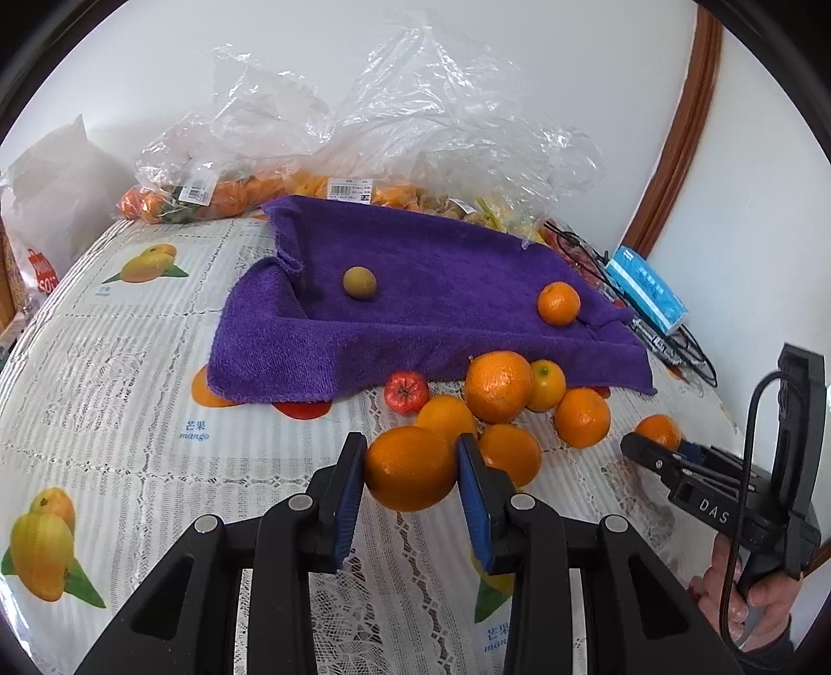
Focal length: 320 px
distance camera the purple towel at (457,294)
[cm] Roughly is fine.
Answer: 28 cm
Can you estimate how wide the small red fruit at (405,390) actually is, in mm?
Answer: 24 mm
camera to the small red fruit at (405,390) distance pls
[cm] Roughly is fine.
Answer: 17 cm
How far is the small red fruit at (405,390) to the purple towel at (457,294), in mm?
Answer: 144 mm
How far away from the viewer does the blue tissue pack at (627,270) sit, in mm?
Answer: 417 mm
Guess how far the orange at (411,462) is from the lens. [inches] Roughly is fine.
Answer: 4 in
